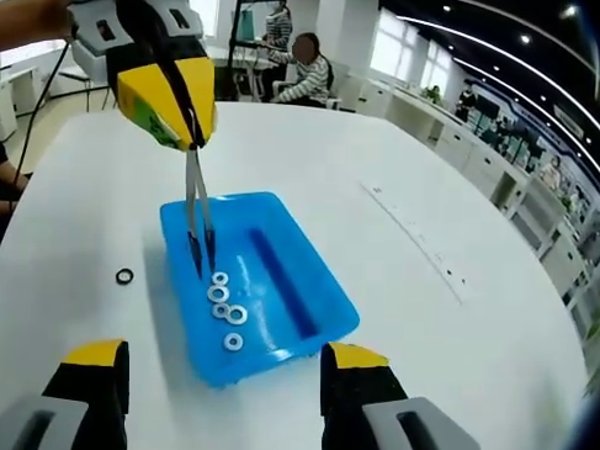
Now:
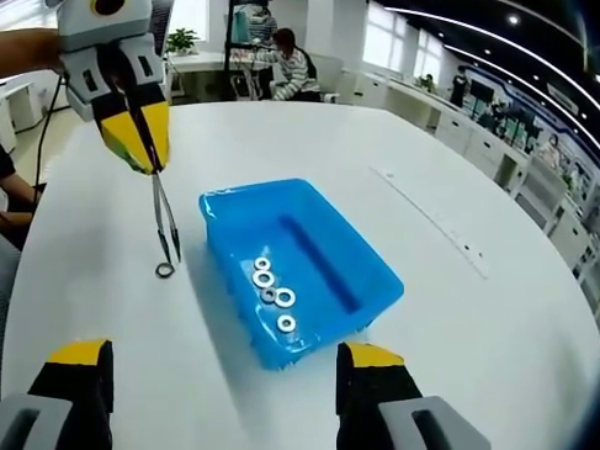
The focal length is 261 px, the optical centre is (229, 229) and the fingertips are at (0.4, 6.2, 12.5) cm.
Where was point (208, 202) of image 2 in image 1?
[169, 212]
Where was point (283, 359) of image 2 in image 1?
[224, 379]
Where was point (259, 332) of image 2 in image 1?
[203, 348]
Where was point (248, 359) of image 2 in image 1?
[191, 374]
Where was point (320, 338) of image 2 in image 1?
[267, 360]
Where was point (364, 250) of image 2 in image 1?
[323, 273]
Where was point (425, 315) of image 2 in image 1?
[392, 342]
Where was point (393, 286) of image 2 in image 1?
[349, 315]
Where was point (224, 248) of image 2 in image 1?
[182, 259]
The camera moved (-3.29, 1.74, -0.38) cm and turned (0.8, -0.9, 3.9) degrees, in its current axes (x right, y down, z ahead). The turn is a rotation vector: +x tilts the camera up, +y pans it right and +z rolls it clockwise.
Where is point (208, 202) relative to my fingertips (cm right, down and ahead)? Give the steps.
Match in image 1: (169, 212)
Lens distortion: small
With the camera's turn undone = (169, 212) rotated by (-0.8, 0.9, -3.9) degrees = (172, 220)
Disparity in x = 172 − 208 = -36 px
Pixels from centre = 172 − 229 = -57 px
Depth = (focal length × move right − pixels from centre × move ahead) ÷ disparity = (261 × (-3.29) − (-57) × (-0.38)) ÷ (-36) = (-858.69 − 21.66) ÷ (-36) = -880.35 ÷ (-36) = 24.5 cm
Right of the camera = (x − centre x) × depth ÷ focal length = (208 − 229) × 24.5 ÷ 261 = -2.0 cm
Down from the camera = (y − centre y) × depth ÷ focal length = (202 − 229) × 24.5 ÷ 261 = -2.5 cm
Offset = (right, down, depth) − fingertips = (-2.0, -2.5, 24.5) − (0.4, 6.2, 12.5) = (-2.4, -8.7, 12.0) cm
If I closed now, would that point be between the fingertips? no
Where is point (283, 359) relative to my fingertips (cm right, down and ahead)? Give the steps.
Match in image 1: (224, 379)
Lens distortion: too large to triangulate
Depth by eye ≈ 13.5 cm
Right of the camera ≈ 3.1 cm
Down from the camera ≈ 7.5 cm
Offset = (right, down, depth) − fingertips = (3.1, 7.5, 13.5) − (0.4, 6.2, 12.5) = (2.7, 1.3, 1.0) cm
If I closed now, would that point be between the fingertips? maybe
